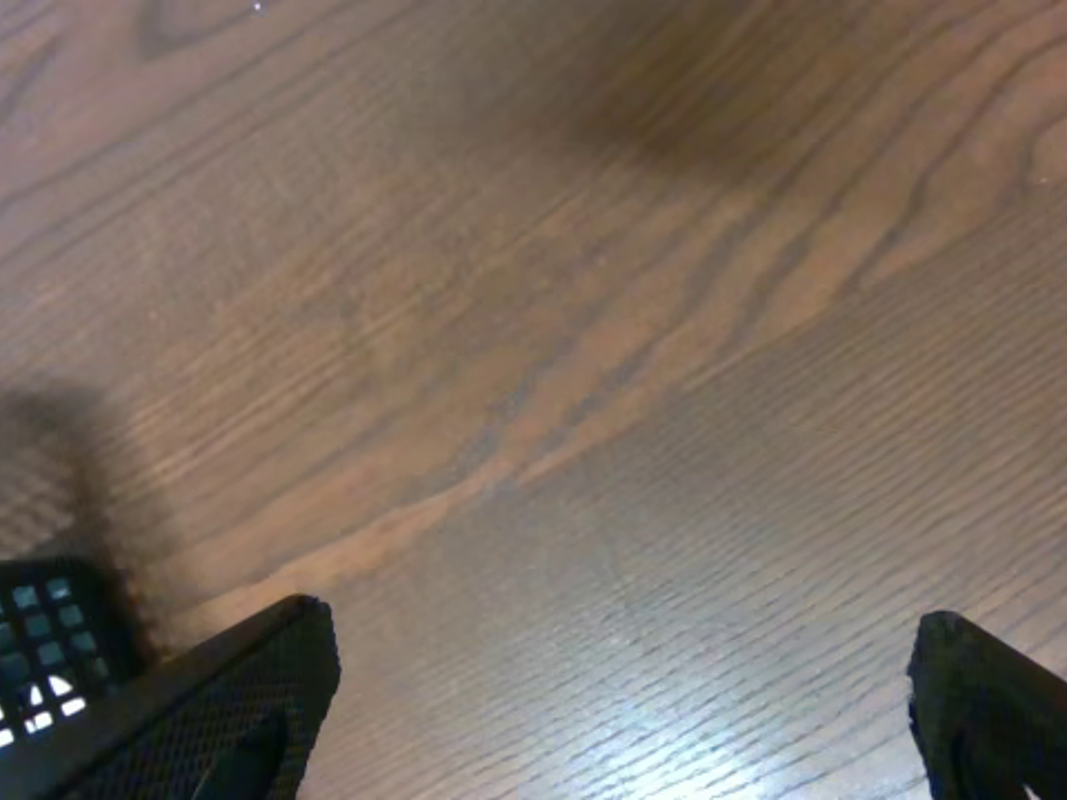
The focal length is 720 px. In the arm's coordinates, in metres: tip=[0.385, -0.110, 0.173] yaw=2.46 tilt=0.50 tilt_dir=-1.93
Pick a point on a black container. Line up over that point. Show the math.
Black container: pixel (25, 643)
Spot straight below the gripper: (701, 512)
Error right in the picture: about -0.251 m
Error up in the picture: about -0.051 m
Picture right, in the arm's axes = (cos(yaw), sin(yaw)) = (cos(2.46), sin(2.46)) = (-0.777, 0.630)
Picture up, in the arm's axes = (-sin(yaw), cos(yaw)) = (-0.630, -0.777)
Move = error right * picture right + error up * picture up = -0.251 * (-0.777, 0.630) + (-0.051) * (-0.630, -0.777) = (0.227, -0.119) m
Goal = tip + move = (0.385, -0.110) + (0.227, -0.119) = (0.612, -0.229) m
Distance to move = sqrt(0.227^2 + (-0.119)^2) = 0.256 m
Lined up before moving (within 0.02 m)? 0.256 >= 0.02, so no
